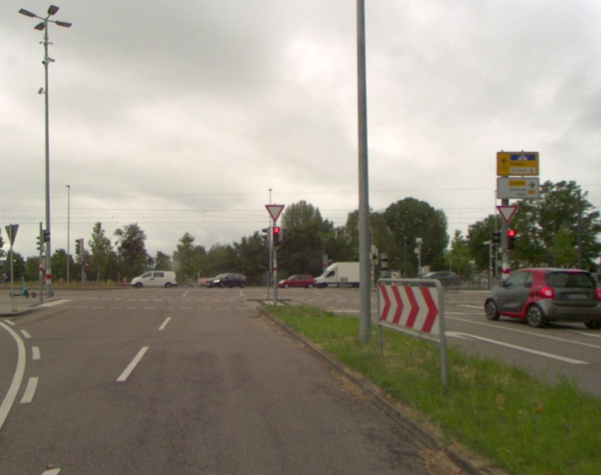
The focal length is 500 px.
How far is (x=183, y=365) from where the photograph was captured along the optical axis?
8173mm

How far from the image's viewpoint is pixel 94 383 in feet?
22.3

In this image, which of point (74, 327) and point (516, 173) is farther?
point (516, 173)

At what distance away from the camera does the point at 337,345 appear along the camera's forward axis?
27.9ft

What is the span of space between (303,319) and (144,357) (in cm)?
606

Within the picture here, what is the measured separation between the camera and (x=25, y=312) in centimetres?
1606

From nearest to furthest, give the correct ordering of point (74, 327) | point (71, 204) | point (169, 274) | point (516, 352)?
1. point (516, 352)
2. point (74, 327)
3. point (169, 274)
4. point (71, 204)

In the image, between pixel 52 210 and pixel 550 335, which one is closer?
pixel 550 335

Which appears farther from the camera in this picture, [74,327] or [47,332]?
[74,327]

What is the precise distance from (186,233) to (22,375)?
55.8m

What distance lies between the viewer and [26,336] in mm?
11183

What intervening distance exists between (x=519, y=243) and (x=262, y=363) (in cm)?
8463

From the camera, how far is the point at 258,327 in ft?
43.6

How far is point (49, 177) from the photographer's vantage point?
2327 cm

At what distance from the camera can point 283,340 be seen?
11029mm

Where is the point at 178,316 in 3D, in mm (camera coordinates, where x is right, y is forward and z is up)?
(-4238, 16125, -2664)

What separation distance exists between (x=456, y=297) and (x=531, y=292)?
14.0 m

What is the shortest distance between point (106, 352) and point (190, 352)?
1.73m

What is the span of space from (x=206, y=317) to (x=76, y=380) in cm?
919

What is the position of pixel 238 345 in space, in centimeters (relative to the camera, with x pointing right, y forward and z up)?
(-138, 1022, -225)

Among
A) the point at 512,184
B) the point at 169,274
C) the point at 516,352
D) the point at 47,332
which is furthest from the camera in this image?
the point at 169,274

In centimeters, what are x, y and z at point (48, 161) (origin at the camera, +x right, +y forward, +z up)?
(-1277, 2335, 385)

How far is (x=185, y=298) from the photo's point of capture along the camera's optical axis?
80.9 feet
